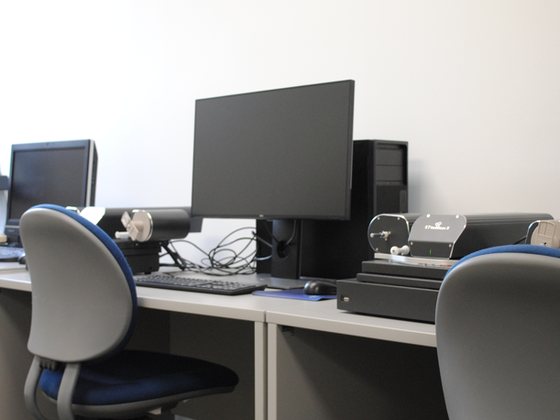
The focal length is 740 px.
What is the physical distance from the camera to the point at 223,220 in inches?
108

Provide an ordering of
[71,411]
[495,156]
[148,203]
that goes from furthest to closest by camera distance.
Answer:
[148,203] > [495,156] > [71,411]

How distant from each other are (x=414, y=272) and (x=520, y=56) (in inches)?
35.0

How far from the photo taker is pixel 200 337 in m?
2.69

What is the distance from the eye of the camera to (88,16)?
3309 mm

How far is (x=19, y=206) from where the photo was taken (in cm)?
303

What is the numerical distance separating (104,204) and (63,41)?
2.63 feet

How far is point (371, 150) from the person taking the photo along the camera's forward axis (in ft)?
6.51

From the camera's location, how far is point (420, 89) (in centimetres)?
219

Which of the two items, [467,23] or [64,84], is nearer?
[467,23]

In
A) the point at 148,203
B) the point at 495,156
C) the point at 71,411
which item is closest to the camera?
the point at 71,411

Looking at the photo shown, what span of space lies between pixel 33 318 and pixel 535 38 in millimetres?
1487

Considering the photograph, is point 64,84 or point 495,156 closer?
point 495,156

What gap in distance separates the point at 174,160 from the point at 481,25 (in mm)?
1320

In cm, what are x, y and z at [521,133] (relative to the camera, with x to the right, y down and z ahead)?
(64, -20, 199)

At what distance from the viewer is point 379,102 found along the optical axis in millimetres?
2287

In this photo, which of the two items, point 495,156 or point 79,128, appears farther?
point 79,128

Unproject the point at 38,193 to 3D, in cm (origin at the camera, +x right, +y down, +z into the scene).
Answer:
(-97, -6, 295)

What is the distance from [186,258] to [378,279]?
1534 mm

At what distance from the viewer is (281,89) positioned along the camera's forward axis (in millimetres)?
1993

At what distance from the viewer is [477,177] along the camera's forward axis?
207 cm

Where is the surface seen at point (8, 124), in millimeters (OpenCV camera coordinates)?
(-1387, -437, 3769)

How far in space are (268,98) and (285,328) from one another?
75 centimetres
